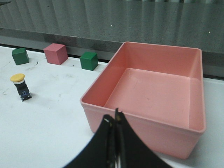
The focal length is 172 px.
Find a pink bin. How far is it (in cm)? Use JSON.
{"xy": [147, 131], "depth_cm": 33.4}
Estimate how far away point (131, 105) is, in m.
0.479
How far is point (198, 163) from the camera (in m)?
0.346
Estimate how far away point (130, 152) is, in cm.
7.1
